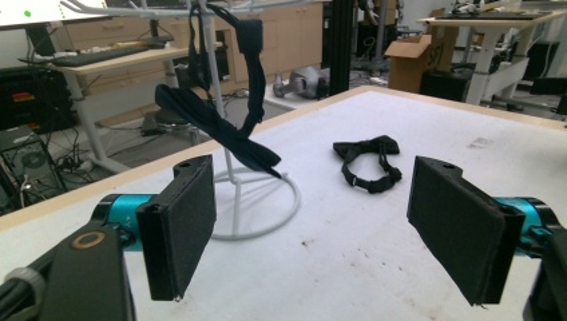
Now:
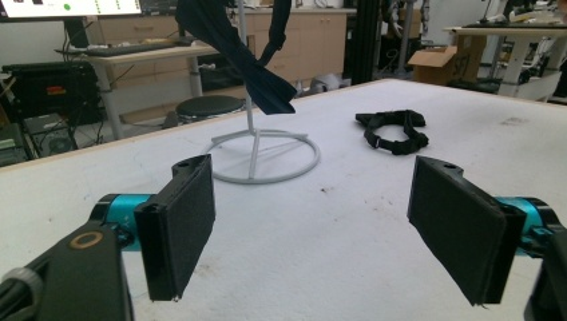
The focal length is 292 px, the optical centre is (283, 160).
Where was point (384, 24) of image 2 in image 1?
[360, 11]
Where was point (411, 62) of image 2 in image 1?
[387, 53]
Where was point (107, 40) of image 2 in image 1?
[75, 44]
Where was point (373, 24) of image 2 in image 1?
[349, 14]
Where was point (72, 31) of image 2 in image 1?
[36, 38]
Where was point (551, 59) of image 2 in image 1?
[519, 45]
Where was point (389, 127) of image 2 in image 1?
[366, 157]
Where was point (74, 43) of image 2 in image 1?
[39, 51]
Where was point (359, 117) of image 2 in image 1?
[336, 147]
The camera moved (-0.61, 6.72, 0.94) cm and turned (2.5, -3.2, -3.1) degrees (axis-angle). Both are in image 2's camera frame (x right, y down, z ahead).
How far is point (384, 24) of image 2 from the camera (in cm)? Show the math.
In image 1: (360, 11)
Lens distortion: small
Without the rotation = (360, 11) rotated by (-2.5, 3.2, 3.1) degrees = (384, 29)
Parallax in y = 29 - 24 = 5 px, too small to triangulate
Estimated depth: about 352.0 cm
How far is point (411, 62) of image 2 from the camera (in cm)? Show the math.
In image 1: (387, 53)
Lens distortion: small
Without the rotation = (387, 53) rotated by (-2.5, 3.2, 3.1) degrees = (409, 71)
Parallax in y = 71 - 62 = 9 px, too small to triangulate
Estimated depth: about 217.6 cm
